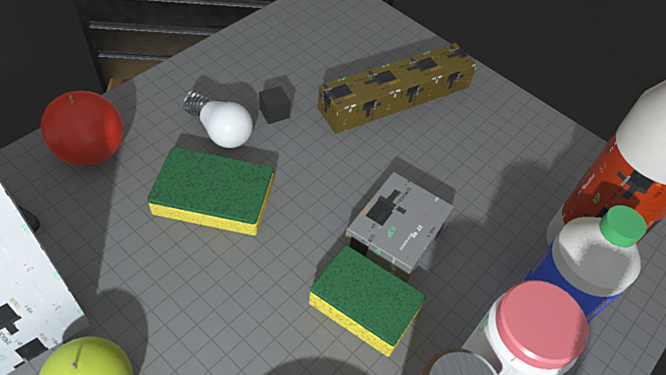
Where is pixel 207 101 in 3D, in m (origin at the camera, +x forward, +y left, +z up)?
(0.614, 0.134, 0.092)

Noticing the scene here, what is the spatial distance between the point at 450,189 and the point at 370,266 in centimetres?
15.3

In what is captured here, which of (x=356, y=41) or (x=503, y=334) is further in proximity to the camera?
(x=356, y=41)

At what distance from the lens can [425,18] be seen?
203.4cm

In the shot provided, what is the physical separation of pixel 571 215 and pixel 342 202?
0.737 ft

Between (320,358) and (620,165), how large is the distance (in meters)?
0.299

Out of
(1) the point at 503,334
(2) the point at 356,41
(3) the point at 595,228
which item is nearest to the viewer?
(1) the point at 503,334

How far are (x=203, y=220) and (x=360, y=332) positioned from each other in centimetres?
18.6

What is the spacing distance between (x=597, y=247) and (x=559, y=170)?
0.224 meters

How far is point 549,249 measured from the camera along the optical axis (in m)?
0.484

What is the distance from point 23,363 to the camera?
468mm

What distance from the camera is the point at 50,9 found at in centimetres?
188.3

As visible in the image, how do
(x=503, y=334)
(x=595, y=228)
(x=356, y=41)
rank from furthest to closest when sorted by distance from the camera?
(x=356, y=41) > (x=595, y=228) > (x=503, y=334)

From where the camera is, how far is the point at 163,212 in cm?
55.7

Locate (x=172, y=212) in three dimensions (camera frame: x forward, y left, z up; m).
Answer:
(0.553, 0.154, -0.024)

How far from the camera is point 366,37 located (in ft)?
2.480

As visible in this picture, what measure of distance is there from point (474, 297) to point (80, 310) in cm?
34.9

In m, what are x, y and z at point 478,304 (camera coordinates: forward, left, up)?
(0.536, -0.138, -0.111)

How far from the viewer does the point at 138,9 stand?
1.401 meters

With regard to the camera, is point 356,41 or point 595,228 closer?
point 595,228

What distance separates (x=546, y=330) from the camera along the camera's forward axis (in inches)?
14.57

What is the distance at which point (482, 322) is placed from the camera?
41.0 centimetres
